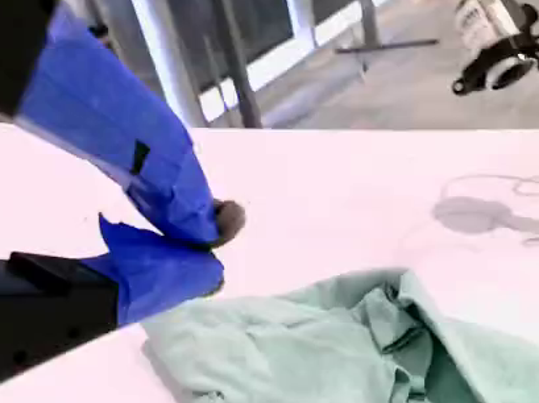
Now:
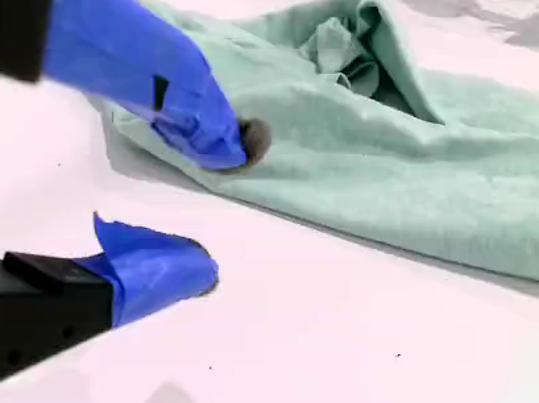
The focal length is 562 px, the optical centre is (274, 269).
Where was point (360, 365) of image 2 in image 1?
out of view
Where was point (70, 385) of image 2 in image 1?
out of view
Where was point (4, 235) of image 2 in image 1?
out of view
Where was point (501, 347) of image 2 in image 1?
out of view
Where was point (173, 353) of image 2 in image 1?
out of view
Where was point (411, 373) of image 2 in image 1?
out of view
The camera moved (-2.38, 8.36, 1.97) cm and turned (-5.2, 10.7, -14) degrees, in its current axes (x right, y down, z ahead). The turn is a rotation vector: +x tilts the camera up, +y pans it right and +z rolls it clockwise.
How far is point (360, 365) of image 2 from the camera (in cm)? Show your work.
Same point in image 1: out of view, so can't triangulate
Depth ≈ 16.7 cm
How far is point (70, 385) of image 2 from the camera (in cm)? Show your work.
Same point in image 1: out of view, so can't triangulate
Depth ≈ 15.8 cm
